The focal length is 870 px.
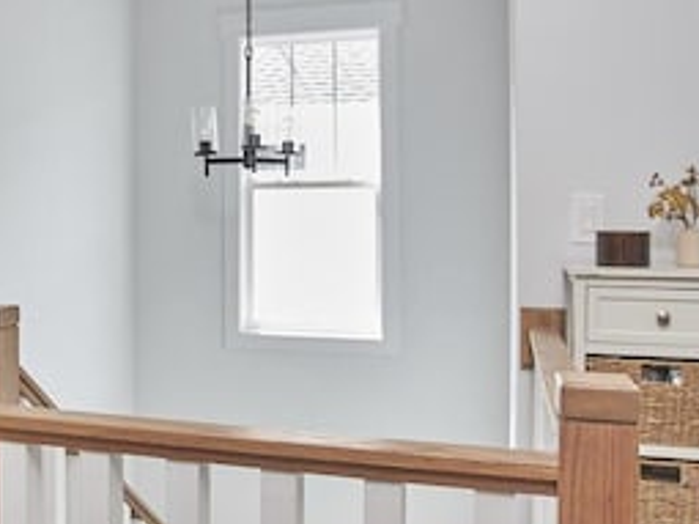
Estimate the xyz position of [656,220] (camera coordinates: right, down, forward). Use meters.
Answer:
(0.71, -0.11, 2.19)

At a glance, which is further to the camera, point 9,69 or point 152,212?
point 152,212

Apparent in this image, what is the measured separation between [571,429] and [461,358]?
3.42 m

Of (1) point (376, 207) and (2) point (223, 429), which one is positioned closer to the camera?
(2) point (223, 429)

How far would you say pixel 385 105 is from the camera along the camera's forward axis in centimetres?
451

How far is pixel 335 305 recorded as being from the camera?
4697mm

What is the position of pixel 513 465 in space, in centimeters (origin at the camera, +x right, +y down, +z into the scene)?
(20, 25, 114)

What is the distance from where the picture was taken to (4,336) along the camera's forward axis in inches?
77.3

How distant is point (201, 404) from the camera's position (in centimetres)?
475

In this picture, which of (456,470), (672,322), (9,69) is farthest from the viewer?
(9,69)

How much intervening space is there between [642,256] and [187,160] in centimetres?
309

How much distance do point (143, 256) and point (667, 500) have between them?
3420mm

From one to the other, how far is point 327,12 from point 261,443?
3.67 meters

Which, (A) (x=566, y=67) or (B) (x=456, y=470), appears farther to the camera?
(A) (x=566, y=67)

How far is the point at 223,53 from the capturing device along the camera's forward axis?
15.1 ft

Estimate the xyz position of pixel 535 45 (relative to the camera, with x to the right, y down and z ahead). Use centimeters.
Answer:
(45, -54, 218)

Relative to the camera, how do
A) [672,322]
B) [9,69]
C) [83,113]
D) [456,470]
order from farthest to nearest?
[83,113] > [9,69] > [672,322] > [456,470]

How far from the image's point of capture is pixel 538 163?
220 cm

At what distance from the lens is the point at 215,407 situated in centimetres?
475

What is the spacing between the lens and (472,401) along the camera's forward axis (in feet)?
14.8

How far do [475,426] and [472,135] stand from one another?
1.44 meters

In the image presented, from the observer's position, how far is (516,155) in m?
2.24

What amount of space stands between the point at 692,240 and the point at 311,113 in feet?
9.40
